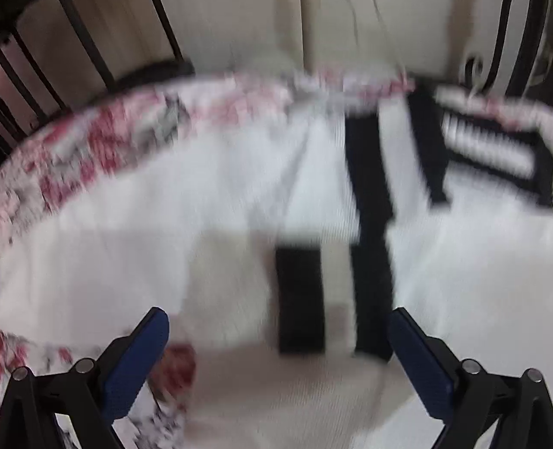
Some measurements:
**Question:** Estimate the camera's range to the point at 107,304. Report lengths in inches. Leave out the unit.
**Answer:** 6

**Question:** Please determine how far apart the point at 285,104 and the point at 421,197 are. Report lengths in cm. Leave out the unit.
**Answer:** 13

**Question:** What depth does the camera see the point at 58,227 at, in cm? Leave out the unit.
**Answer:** 19

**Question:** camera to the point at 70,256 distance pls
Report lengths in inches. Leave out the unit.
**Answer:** 7

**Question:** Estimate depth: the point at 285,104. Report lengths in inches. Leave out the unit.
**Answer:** 8

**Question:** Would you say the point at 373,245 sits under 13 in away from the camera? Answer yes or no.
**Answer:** yes

